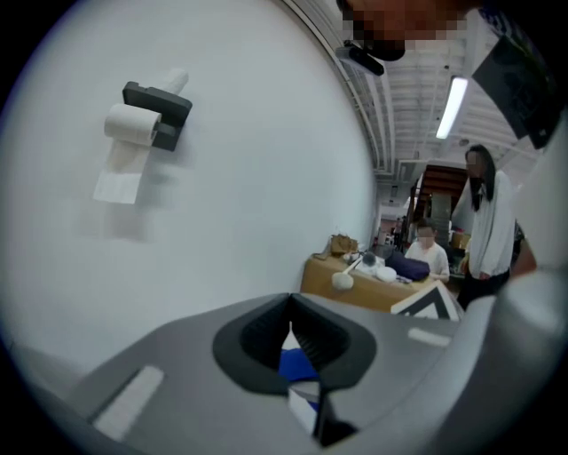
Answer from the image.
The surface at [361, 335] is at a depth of 4.8 centimetres.
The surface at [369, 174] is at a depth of 241.2 centimetres.
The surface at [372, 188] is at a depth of 283.5 centimetres.
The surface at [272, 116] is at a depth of 49.5 centimetres.
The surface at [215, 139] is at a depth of 35.3 centimetres.
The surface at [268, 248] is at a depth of 59.8 centimetres.
